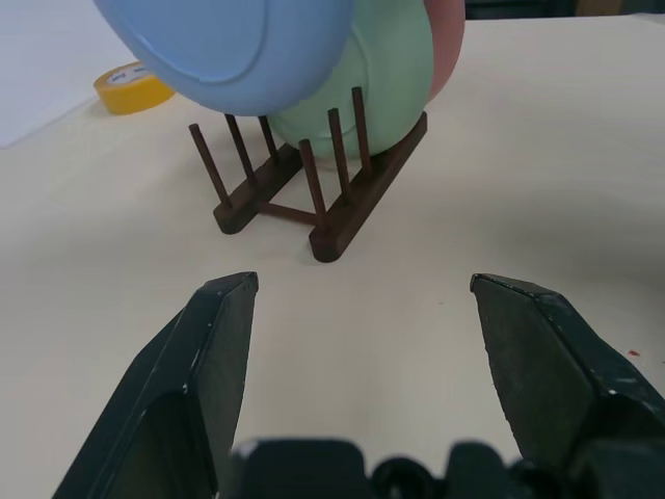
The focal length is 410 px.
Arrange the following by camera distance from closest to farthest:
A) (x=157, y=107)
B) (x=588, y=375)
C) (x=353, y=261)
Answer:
(x=588, y=375) → (x=353, y=261) → (x=157, y=107)

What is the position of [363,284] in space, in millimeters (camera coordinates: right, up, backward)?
(20, -23, -272)

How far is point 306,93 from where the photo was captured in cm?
22.6

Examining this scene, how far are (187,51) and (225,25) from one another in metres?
0.032

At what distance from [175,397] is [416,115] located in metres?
0.293

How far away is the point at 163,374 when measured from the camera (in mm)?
62

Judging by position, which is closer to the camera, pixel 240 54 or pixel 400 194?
pixel 240 54

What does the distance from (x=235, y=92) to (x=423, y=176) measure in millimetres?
180

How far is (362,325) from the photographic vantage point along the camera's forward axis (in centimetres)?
24.8

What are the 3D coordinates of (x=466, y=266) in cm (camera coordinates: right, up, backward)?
(8.7, -1.1, -26.7)

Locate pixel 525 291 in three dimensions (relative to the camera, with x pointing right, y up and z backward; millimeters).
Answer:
(38, -8, -80)

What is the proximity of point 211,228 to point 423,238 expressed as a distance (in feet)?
0.576

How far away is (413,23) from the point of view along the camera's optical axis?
26.3 cm

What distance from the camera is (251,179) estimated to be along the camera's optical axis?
33.8 cm

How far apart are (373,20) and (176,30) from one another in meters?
0.120

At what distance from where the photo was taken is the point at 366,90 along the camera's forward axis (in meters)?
0.286

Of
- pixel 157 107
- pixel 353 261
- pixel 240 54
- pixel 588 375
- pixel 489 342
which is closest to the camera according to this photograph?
pixel 588 375

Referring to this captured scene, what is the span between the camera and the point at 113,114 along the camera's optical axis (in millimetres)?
564

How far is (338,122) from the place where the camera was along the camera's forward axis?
0.858 ft

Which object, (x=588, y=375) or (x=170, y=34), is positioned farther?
(x=170, y=34)

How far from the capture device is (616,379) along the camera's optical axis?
0.200 ft

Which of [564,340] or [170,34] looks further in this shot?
[170,34]
